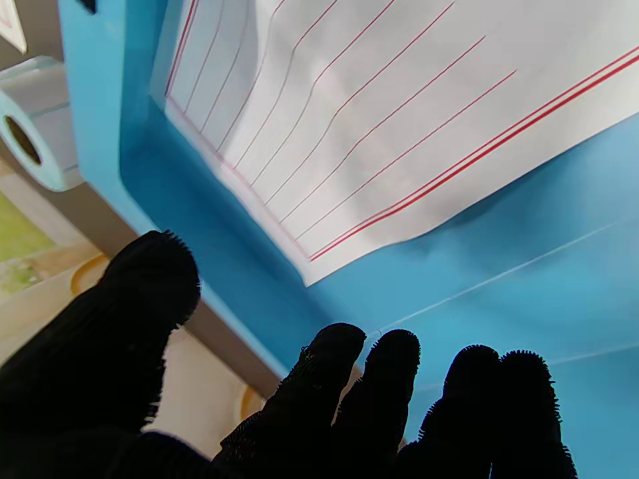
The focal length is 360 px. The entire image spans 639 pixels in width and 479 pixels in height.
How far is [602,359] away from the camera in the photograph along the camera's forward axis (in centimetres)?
17.1

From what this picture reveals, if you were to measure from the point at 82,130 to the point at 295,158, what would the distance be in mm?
131

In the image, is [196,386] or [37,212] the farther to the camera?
[37,212]

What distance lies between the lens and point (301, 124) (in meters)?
0.19

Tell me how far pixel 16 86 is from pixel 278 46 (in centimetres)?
21.3

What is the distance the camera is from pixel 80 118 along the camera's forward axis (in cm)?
21.4

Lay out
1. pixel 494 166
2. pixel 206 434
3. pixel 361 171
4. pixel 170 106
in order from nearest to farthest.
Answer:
1. pixel 494 166
2. pixel 361 171
3. pixel 170 106
4. pixel 206 434

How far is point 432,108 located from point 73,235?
0.55m

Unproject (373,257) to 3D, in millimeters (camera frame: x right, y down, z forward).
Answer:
(33, 11, 220)

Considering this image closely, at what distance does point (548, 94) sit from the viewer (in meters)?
0.13

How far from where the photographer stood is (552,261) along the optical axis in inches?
6.27

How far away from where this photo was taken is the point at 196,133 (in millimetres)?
243

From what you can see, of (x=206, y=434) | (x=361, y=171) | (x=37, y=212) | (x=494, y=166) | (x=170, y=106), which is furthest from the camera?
(x=37, y=212)

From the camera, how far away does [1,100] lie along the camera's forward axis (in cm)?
26.1

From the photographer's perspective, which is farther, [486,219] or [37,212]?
[37,212]

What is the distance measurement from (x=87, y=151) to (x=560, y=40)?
251 mm

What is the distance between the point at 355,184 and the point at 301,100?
5.0cm

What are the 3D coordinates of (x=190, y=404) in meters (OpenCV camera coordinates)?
(-0.153, 0.196, 0.423)

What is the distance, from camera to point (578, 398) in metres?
0.19

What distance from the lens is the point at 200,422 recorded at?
415mm

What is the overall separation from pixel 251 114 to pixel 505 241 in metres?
0.15

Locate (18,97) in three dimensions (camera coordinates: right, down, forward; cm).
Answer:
(-20.9, -9.9, 25.6)

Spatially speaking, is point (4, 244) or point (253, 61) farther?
point (4, 244)
